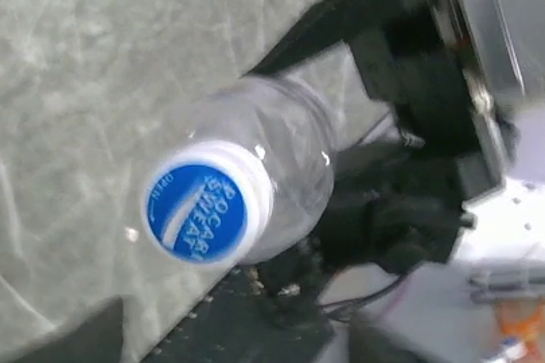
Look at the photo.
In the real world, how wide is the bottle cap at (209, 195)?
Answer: 2.8 cm.
